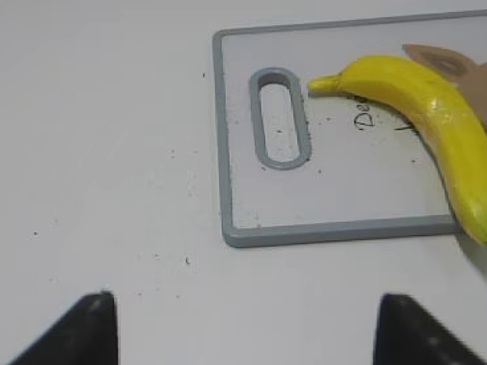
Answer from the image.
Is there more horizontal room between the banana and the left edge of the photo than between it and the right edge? Yes
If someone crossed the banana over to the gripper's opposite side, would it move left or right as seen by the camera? Left
